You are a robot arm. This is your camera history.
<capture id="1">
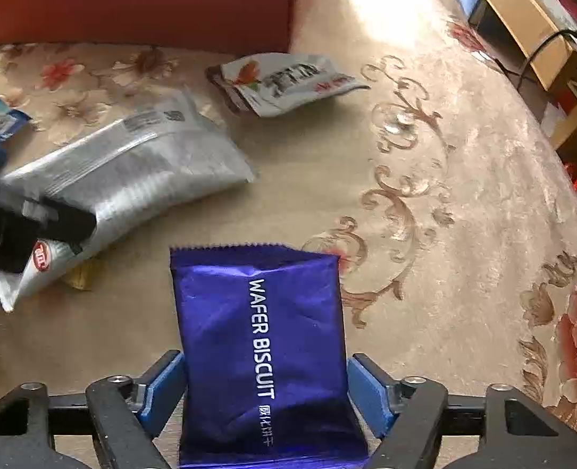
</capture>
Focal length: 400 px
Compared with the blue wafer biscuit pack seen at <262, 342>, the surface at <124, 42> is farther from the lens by 116 mm.
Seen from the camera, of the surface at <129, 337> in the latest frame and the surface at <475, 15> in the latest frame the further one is the surface at <475, 15> in the latest frame.
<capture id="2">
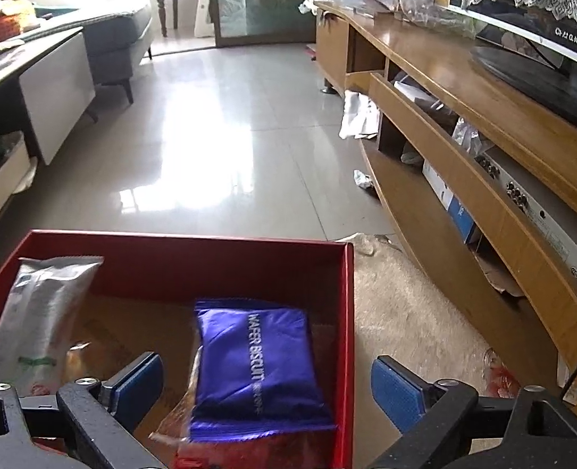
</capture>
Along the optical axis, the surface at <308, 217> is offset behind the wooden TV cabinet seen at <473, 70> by 309 mm.
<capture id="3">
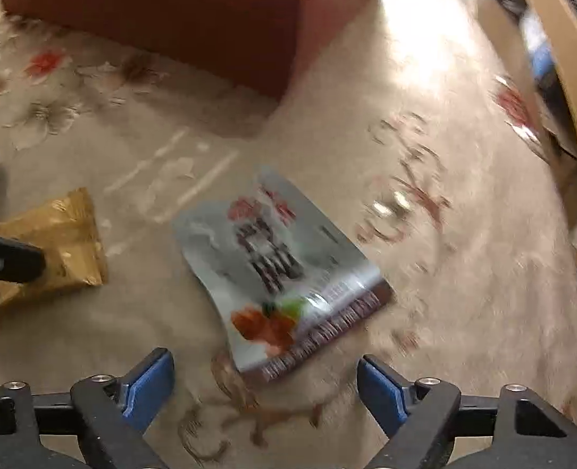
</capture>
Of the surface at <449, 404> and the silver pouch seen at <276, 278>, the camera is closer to the surface at <449, 404>.
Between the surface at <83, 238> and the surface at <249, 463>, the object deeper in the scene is the surface at <83, 238>.
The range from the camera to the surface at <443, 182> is 202 mm.
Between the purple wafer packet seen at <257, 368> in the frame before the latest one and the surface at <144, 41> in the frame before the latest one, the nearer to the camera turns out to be the purple wafer packet seen at <257, 368> in the frame before the latest one.
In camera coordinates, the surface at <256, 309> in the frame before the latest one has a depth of 248 mm.
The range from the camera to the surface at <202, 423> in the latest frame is 141 mm.
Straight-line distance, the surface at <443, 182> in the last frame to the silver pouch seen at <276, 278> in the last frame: 107 mm.
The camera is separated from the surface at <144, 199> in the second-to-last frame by 929 mm.
